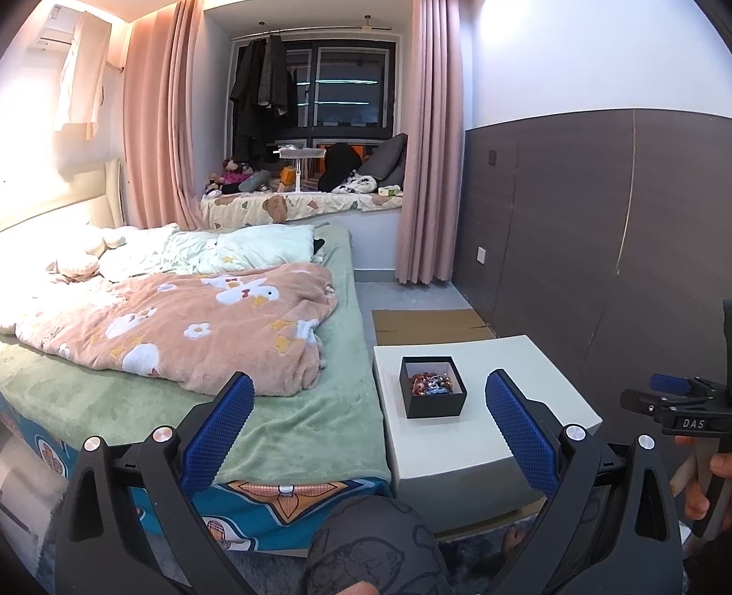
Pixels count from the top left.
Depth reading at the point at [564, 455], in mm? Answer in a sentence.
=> The camera sees the point at [564, 455] at a depth of 65 millimeters.
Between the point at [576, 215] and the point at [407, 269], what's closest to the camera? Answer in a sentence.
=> Checking the point at [576, 215] against the point at [407, 269], the one with less depth is the point at [576, 215].
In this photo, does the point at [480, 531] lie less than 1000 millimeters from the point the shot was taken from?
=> yes
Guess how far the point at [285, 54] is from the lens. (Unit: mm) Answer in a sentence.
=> The point at [285, 54] lies at roughly 1875 millimeters from the camera.
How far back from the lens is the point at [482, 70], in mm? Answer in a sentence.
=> The camera depth at the point at [482, 70] is 1460 millimeters.
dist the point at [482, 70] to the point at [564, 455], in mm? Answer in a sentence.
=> A straight line from the point at [482, 70] to the point at [564, 455] would be 2279 millimeters long.
